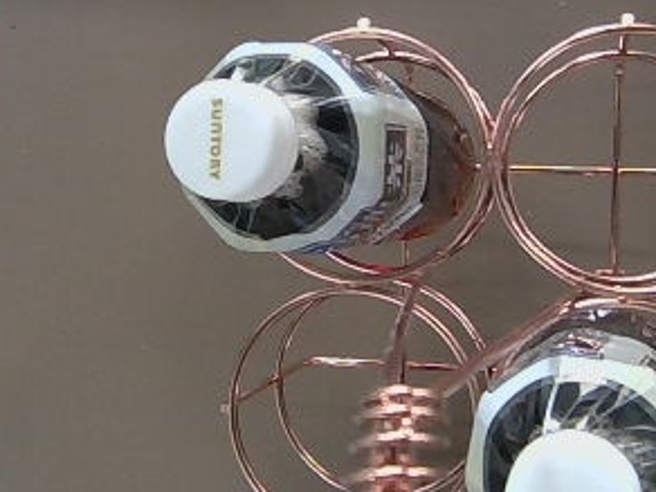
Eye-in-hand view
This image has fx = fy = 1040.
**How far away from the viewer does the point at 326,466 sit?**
Approx. 51cm

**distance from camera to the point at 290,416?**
Approx. 51cm

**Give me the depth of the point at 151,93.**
Approx. 51cm

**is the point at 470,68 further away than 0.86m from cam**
No

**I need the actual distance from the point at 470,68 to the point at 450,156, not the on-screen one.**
Approx. 13cm

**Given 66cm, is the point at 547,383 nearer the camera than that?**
Yes

